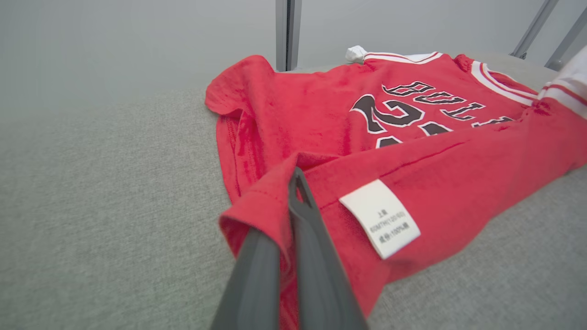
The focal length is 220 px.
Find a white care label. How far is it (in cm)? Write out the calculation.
Pixel: (372, 202)
Opposite edges: (360, 187), (403, 246)
Size in the image = √((403 − 360)² + (246 − 187)²) = 73 px
True size ≈ 3.4 cm
Depth = focal length × true size / size in the image = 220 × 3.4 / 73 = 10.2 cm
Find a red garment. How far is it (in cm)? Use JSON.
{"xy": [312, 122], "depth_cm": 20.7}
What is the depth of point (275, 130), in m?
0.180
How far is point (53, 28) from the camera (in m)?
0.389
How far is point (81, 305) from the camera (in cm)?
10.2
